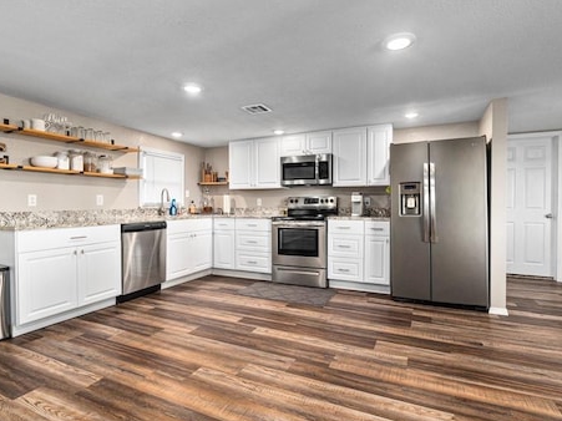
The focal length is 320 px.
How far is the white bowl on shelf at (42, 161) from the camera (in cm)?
329.8
